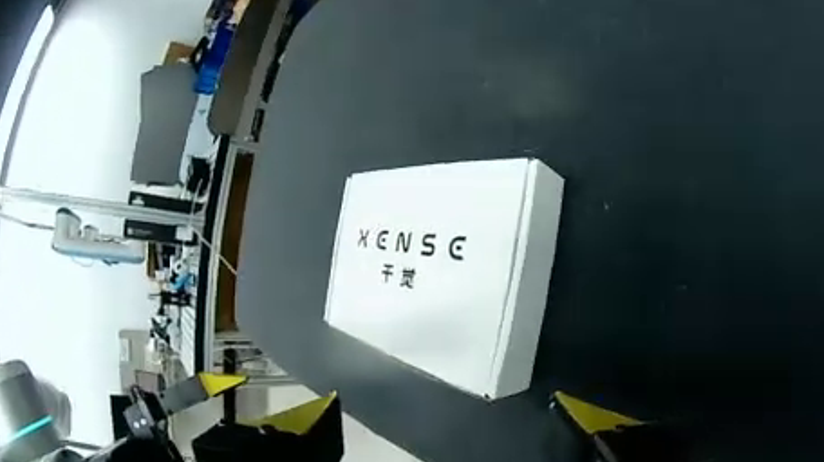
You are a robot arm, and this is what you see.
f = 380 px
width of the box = 13.5cm
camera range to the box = 23.5cm
